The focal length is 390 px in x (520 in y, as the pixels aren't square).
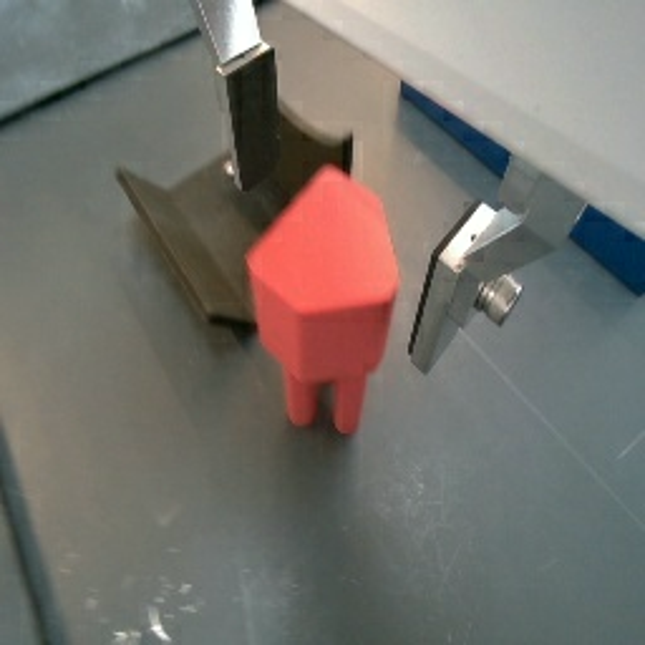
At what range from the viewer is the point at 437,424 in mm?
225

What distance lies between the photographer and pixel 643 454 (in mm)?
216

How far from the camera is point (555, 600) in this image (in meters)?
0.186

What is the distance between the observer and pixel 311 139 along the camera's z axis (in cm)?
24.2

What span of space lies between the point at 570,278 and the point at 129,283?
304 mm

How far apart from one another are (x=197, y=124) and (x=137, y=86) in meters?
0.080

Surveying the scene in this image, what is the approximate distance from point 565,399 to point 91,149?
0.381 metres

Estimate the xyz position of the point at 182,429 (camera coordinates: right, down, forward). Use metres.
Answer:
(-0.076, 0.046, 0.224)

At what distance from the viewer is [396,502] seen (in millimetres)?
206

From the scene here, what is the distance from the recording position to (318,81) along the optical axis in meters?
0.372

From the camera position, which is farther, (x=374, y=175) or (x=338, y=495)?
(x=374, y=175)

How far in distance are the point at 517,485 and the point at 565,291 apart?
116 mm

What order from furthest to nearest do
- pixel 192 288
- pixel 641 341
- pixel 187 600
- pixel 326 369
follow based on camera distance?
pixel 641 341 → pixel 192 288 → pixel 187 600 → pixel 326 369

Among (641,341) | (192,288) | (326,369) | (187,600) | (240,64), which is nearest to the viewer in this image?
(240,64)

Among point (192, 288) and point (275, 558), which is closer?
point (275, 558)

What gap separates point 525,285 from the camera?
0.267 metres

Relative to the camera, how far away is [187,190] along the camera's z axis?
29.8 centimetres

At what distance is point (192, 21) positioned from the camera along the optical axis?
1.318 feet

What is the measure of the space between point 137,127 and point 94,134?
3.7cm

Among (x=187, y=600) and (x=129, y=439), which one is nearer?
(x=187, y=600)

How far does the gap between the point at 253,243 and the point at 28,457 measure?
16.3 cm

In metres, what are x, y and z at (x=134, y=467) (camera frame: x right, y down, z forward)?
(-0.099, 0.060, 0.215)

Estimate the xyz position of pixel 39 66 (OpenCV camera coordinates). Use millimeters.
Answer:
(-248, -172, 350)
